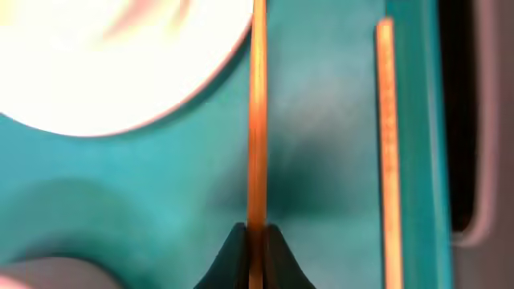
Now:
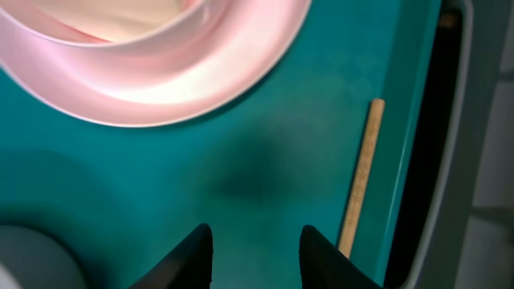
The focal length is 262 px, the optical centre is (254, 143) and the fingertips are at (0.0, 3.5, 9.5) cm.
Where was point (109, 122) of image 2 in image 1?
[101, 132]
